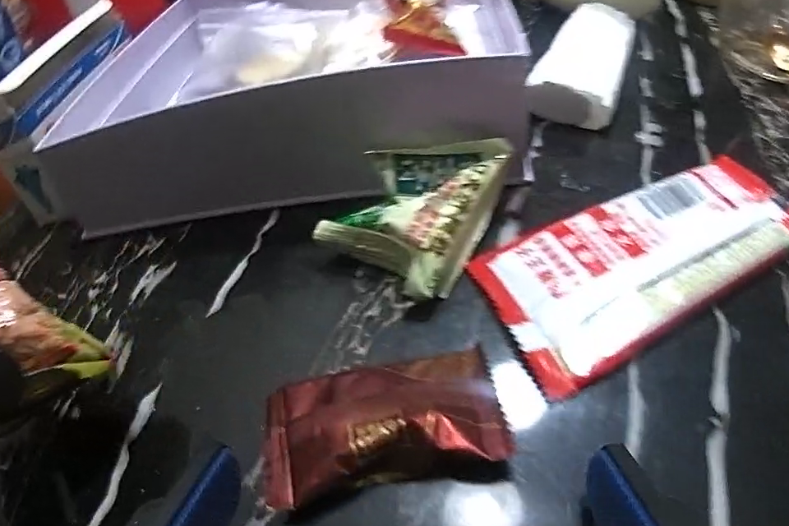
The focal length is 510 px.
Operator: For a two-finger grasp, how wide is the dark red foil packet at [376, 422]?
Robot: Roughly 1.3 inches
Operator: Which one is closer to the lens, the dark red foil packet at [376, 422] or the green packet at [422, 237], in this image?
Robot: The dark red foil packet
Operator: Say the depth of the long red-and-white packet at [600, 282].
Robot: Roughly 6.1 inches
